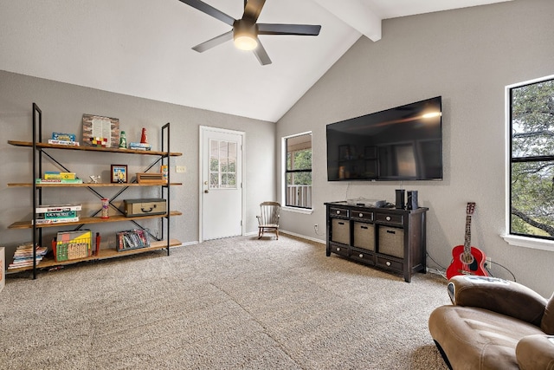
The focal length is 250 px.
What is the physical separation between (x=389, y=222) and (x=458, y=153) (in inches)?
42.0

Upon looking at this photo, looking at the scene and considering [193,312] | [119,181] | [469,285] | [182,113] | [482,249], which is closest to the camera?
[469,285]

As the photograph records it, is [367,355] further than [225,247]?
No

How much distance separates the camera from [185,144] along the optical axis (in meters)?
4.31

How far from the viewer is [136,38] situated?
3.03 metres

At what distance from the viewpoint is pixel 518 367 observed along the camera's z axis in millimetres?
944

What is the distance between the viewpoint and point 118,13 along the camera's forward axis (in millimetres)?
2742

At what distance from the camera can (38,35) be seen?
2.77 m

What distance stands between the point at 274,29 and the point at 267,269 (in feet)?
8.64

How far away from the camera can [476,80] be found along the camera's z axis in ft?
8.63

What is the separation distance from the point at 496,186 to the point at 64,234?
4.92 meters

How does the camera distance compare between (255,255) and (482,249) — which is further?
(255,255)

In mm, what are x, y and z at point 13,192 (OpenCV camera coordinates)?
(-3270, 97, 3092)

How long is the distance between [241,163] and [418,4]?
11.7ft

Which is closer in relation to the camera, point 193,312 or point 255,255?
point 193,312

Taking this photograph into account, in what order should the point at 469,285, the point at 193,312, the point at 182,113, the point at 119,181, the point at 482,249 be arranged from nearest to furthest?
the point at 469,285
the point at 193,312
the point at 482,249
the point at 119,181
the point at 182,113

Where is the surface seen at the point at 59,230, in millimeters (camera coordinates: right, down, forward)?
(-2936, 607, 3361)

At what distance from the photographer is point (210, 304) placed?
7.38ft

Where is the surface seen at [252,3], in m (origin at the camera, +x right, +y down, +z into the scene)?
(-0.20, -1.46, 2.01)

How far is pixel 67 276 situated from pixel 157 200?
1.34 m

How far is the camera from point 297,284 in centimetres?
267

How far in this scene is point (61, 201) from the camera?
3344 millimetres

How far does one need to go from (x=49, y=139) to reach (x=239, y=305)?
3.00 meters
